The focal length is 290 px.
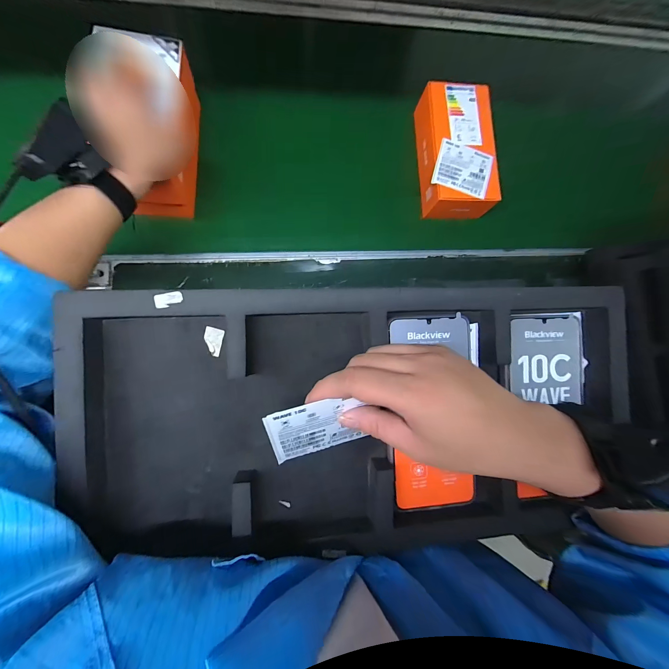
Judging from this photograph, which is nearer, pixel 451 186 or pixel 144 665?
pixel 144 665

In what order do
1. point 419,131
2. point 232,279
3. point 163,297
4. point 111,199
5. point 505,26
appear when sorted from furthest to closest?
point 505,26, point 419,131, point 232,279, point 111,199, point 163,297

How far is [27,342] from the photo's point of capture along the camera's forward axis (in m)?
0.217

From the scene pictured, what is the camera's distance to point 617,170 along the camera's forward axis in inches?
32.78

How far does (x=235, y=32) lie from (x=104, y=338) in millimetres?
710

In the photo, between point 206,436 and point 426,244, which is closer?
point 206,436

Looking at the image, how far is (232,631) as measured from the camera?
0.150 meters

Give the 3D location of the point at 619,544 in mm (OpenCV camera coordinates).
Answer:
(214, 158, 216)

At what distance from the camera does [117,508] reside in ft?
0.759

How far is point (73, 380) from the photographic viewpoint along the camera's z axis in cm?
20.9

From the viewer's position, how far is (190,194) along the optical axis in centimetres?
40.1

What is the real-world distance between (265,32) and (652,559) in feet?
3.050

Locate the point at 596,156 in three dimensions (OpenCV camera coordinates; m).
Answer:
(0.864, -0.588, 0.951)

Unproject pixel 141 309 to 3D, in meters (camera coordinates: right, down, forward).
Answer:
(-0.146, -0.019, 0.217)

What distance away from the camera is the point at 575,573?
0.772ft

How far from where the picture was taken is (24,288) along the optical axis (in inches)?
8.40

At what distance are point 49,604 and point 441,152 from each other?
59.3cm

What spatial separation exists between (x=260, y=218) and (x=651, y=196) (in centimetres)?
94.2

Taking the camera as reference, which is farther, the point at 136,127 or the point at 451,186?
the point at 451,186

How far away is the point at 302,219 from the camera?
72.1 cm

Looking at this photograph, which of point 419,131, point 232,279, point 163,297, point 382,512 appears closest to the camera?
point 163,297

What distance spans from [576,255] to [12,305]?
27.15 inches

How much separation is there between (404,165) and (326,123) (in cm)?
21.1
